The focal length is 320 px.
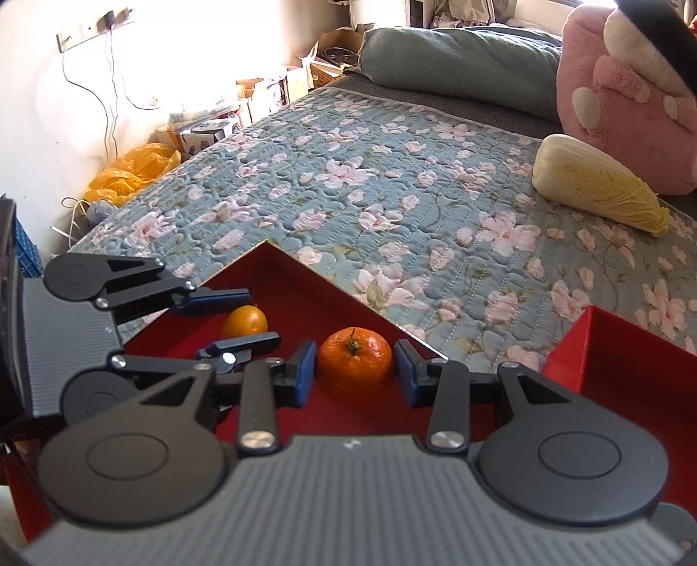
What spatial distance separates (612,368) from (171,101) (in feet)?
5.15

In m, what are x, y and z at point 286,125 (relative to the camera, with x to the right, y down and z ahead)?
(-0.111, -0.239, 0.500)

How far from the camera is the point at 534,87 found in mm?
477

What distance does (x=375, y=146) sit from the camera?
1.402ft

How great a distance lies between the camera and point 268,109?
135.6 centimetres

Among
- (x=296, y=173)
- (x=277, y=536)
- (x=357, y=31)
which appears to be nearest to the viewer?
(x=277, y=536)

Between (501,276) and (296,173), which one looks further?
(296,173)

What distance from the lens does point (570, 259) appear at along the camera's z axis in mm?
267

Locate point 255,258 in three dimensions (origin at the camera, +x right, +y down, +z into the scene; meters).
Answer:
(-0.079, -0.007, 0.256)

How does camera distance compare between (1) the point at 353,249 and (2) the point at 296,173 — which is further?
(2) the point at 296,173

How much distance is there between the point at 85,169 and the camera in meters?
0.89

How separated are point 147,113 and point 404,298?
1.37m

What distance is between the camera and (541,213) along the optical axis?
1.035ft

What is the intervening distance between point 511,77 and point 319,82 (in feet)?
4.60

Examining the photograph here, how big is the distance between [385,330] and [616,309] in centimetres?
22.1

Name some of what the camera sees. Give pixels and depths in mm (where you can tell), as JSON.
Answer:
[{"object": "cabbage", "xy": [596, 187], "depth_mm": 283}, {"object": "pink plush", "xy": [627, 104]}, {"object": "stemmed mandarin", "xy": [355, 359], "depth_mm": 121}]

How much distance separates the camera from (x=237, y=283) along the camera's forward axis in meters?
0.25

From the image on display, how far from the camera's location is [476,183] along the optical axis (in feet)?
1.18
